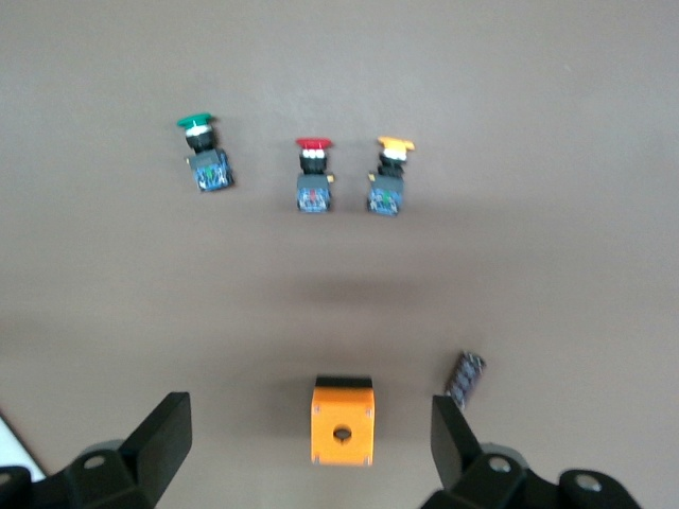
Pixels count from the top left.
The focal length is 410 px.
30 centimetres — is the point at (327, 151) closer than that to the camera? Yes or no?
no
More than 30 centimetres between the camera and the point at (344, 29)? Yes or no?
yes
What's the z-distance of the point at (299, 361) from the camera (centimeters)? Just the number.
52.0
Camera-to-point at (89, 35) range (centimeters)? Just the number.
43.2
